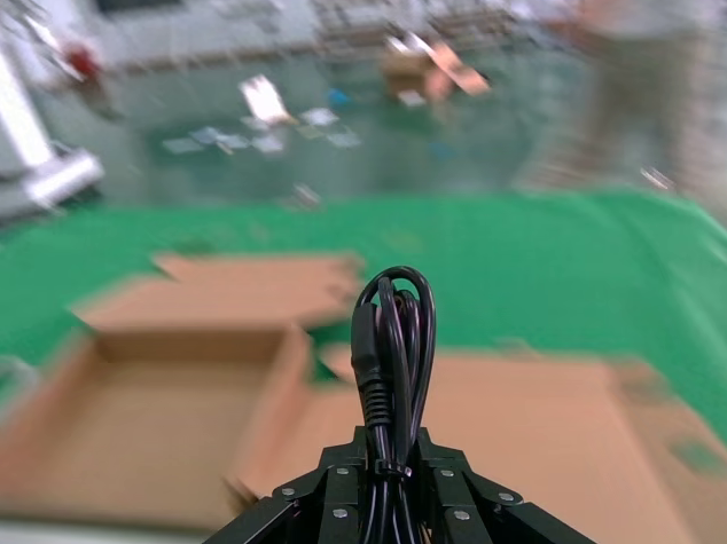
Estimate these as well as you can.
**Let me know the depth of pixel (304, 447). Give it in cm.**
about 35.1 cm

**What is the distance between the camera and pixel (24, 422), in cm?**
about 40.4 cm

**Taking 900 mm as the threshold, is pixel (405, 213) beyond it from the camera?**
no

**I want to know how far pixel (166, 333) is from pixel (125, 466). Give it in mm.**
about 137 mm

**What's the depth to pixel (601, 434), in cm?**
about 33.9 cm

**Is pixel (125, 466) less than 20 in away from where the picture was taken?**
yes

